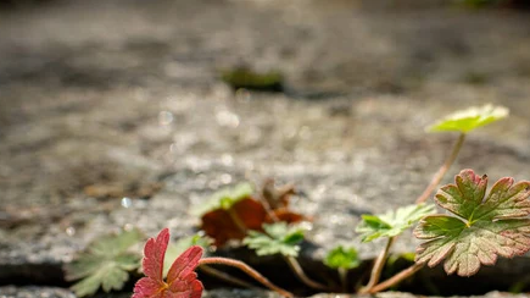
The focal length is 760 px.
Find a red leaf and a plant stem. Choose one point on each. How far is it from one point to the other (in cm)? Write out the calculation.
Red leaf: at (166, 297), depth: about 17.4 cm
Plant stem: at (419, 200), depth: about 21.3 cm
Gap across the image: about 6.7 cm
Depth gap = 21.3 - 17.4 = 3.9 cm
Straight-line distance = sqrt(gap across the image^2 + depth gap^2) = sqrt(6.7^2 + 3.9^2) = 7.8 cm
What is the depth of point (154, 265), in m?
0.174
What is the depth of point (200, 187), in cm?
25.4
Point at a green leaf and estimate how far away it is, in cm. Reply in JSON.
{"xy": [478, 224], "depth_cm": 17.6}
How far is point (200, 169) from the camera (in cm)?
26.7
